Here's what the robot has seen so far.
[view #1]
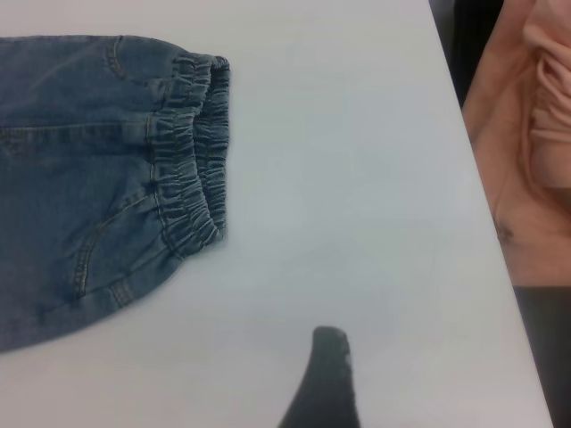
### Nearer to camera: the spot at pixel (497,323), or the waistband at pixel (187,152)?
the spot at pixel (497,323)

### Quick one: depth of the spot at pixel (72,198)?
about 48cm

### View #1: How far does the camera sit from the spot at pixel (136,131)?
about 52cm

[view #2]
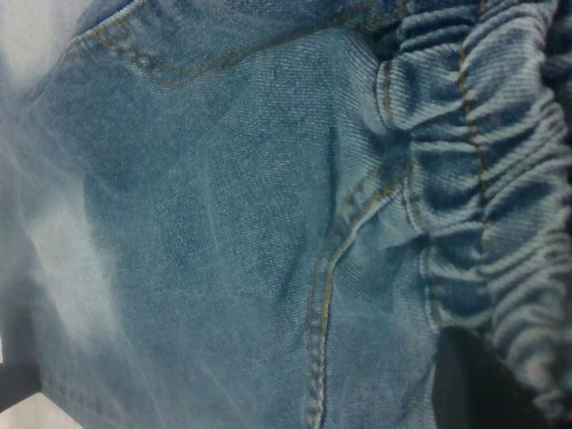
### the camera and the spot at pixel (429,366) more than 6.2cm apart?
yes

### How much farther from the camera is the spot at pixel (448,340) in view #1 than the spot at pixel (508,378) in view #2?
33cm

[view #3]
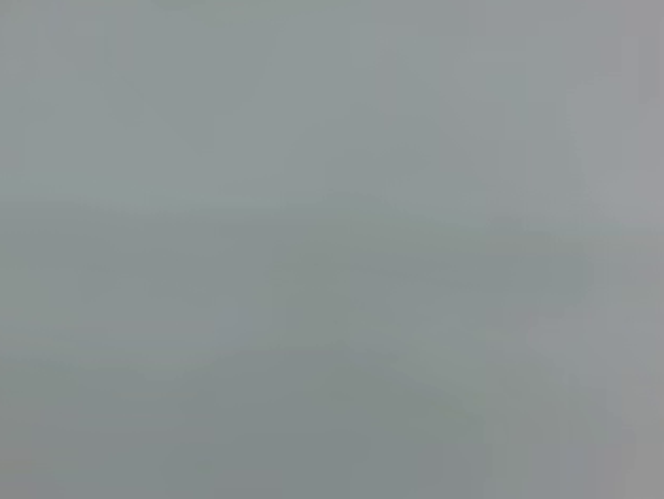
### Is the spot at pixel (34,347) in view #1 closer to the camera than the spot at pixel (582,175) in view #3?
yes

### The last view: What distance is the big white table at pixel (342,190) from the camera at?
about 49cm

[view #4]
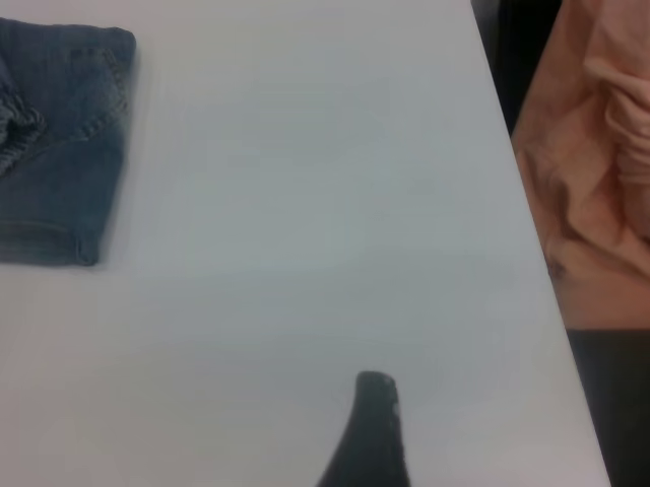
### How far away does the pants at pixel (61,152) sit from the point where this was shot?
about 51cm

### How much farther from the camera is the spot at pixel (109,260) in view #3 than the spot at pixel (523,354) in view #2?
35cm

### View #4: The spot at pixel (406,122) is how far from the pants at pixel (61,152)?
about 30cm

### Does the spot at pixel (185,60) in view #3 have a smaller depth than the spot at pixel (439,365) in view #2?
no

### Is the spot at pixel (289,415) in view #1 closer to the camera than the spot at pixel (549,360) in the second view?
no

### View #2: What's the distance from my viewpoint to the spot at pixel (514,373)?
about 10cm

